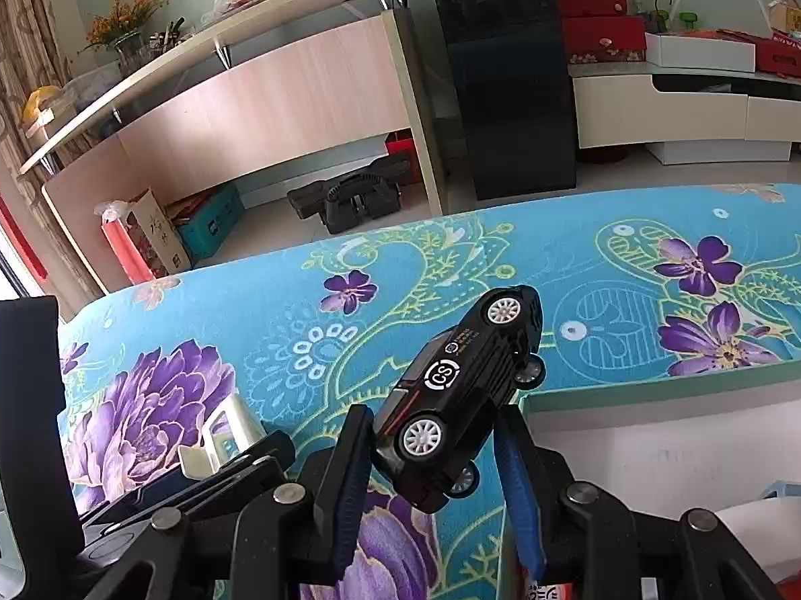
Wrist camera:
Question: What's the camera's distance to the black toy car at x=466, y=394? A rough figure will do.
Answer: 11 cm.

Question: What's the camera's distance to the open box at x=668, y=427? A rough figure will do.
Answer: 17 cm.

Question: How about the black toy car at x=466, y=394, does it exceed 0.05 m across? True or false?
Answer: False.

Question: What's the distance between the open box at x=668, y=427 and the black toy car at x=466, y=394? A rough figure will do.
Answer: 13 cm.

